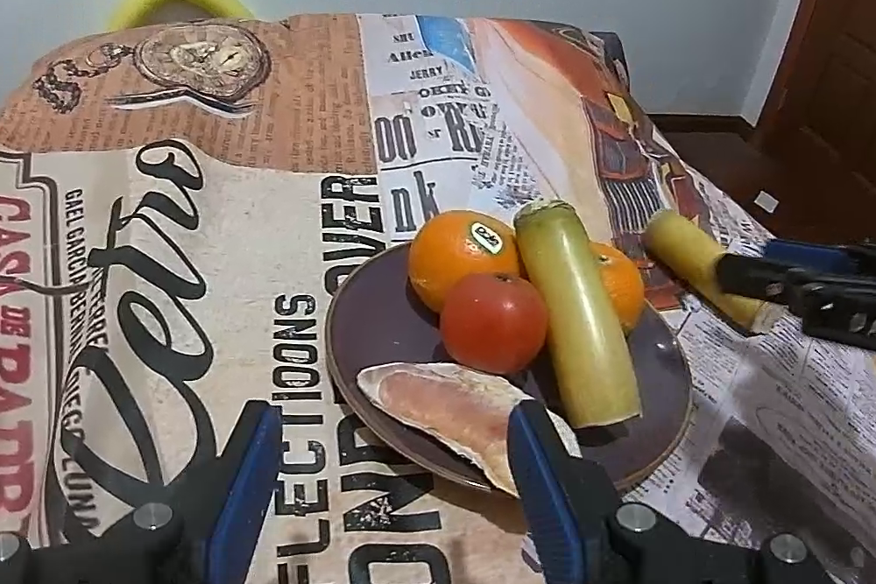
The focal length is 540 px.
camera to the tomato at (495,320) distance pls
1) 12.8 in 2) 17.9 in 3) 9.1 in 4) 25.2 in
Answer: 3) 9.1 in
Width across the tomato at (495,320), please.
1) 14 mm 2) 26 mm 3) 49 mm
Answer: 3) 49 mm
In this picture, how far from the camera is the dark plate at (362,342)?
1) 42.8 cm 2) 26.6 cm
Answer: 2) 26.6 cm
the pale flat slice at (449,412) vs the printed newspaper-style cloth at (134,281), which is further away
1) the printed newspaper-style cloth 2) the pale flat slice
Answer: 1) the printed newspaper-style cloth
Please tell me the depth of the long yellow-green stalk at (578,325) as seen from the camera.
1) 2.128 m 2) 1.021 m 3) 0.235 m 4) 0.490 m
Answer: 3) 0.235 m
